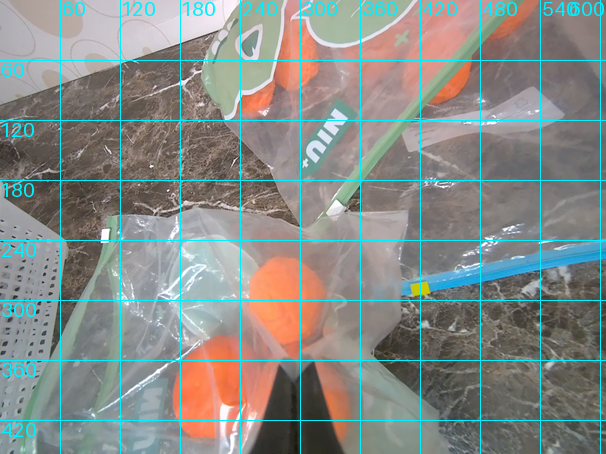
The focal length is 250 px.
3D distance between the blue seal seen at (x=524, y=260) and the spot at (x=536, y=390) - 0.10 meters
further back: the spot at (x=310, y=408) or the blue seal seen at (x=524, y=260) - The blue seal seen at (x=524, y=260)
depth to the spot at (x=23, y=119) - 0.49 meters
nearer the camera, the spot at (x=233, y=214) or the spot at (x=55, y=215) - The spot at (x=233, y=214)
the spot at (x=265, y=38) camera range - 0.27 meters
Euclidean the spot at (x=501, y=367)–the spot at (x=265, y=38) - 0.36 meters
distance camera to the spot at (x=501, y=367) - 0.21 meters
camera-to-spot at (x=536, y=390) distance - 0.20 meters
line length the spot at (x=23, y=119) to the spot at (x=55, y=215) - 0.27 meters
